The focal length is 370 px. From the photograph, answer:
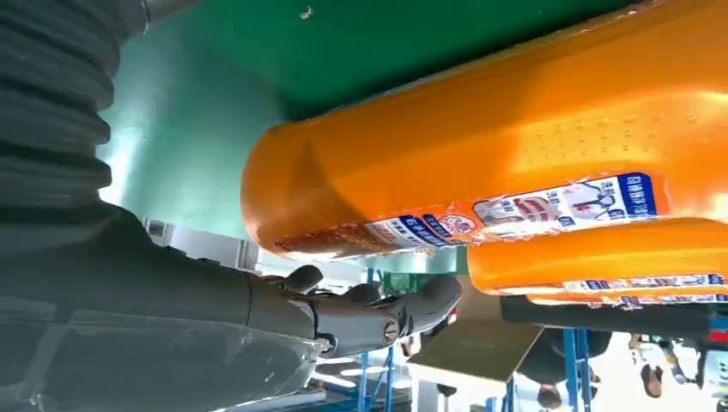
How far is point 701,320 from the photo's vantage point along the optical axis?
50.7cm

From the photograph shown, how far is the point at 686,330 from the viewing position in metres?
0.518

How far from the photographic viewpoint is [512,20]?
13.0 cm

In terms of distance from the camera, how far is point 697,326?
0.510m
